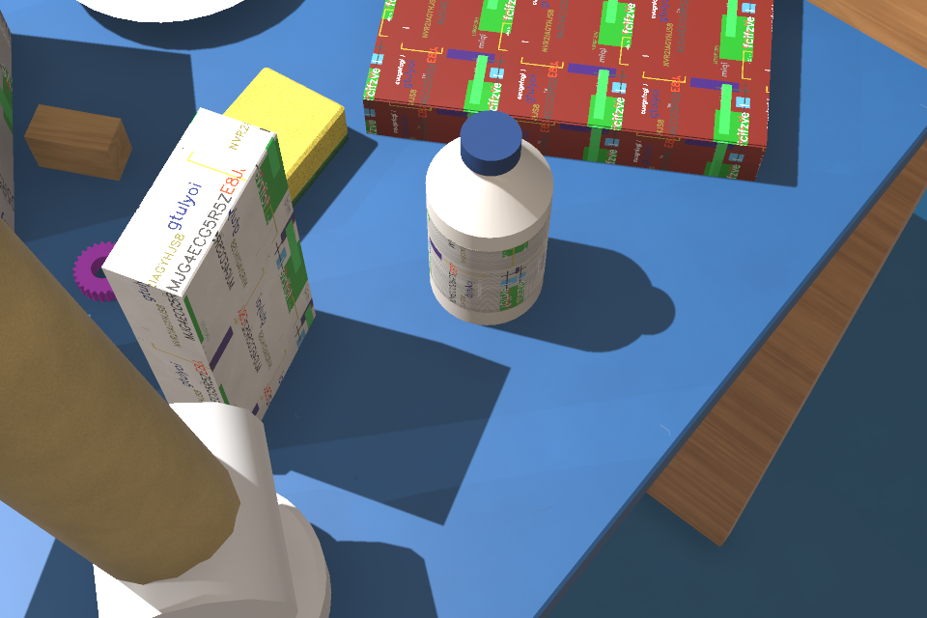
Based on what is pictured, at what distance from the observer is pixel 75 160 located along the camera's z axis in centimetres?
76.2

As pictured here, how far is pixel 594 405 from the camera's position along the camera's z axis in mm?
702

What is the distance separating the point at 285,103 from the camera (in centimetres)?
75.8

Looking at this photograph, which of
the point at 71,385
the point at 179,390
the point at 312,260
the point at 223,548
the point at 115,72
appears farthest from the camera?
the point at 115,72

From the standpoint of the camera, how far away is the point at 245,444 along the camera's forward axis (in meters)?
0.56

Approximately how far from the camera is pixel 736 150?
74.7 centimetres

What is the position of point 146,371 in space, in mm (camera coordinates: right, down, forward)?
(-175, 34, 712)

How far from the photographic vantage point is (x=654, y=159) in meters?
0.77

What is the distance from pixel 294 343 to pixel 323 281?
4.9cm

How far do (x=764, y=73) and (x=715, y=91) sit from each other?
33mm

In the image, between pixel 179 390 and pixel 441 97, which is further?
pixel 441 97

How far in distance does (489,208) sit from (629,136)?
0.15m

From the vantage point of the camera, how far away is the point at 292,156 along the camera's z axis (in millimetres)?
740

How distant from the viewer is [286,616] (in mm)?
546

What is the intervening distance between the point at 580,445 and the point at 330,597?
15.5cm

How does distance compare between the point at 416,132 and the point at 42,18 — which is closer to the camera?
the point at 416,132

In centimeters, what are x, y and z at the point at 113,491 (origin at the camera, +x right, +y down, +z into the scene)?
(-11.7, 6.1, 43.1)
